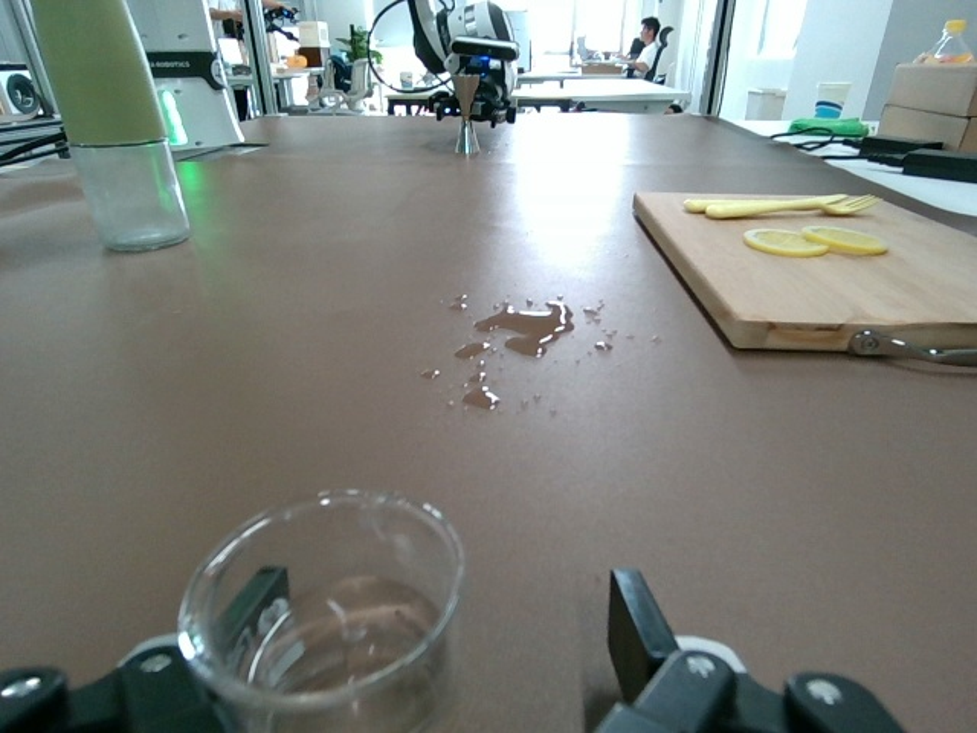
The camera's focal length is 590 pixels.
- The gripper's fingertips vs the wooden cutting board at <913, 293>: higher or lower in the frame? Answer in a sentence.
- The gripper's fingertips are lower in the frame.
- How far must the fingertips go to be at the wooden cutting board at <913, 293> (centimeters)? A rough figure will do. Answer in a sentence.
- From the fingertips, the distance to the wooden cutting board at <913, 293> comes to 33 cm.
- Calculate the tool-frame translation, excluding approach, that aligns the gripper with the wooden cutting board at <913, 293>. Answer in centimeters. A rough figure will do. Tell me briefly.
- Go 26 cm to the right and 8 cm up.
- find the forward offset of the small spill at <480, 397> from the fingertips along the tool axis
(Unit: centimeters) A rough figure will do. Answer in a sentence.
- The forward offset of the small spill at <480, 397> from the gripper's fingertips along the tool axis is 12 cm.
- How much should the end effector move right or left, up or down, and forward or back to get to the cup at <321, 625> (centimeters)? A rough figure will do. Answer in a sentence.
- In gripper coordinates, the offset from the fingertips to the cup at <321, 625> is 4 cm to the left, 1 cm down and 0 cm forward.
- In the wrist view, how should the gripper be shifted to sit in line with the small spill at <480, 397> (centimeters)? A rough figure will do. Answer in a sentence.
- The lateral and vertical move bringing the gripper in line with the small spill at <480, 397> is 1 cm to the right and 3 cm up.
